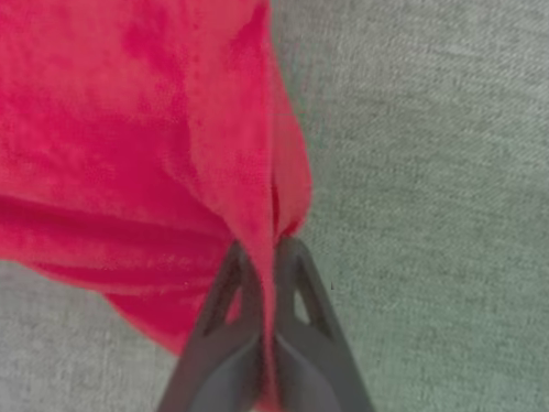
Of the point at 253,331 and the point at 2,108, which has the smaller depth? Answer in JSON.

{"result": "point at 253,331"}

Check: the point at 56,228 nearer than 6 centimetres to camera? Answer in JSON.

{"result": false}

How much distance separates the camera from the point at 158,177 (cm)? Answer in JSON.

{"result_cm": 11.8}

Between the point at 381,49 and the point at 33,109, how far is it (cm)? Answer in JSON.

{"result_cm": 7.9}

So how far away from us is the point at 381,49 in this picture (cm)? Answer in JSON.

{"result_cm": 11.9}

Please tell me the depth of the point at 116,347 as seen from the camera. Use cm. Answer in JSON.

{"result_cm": 13.2}

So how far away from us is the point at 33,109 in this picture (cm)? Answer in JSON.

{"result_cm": 11.8}

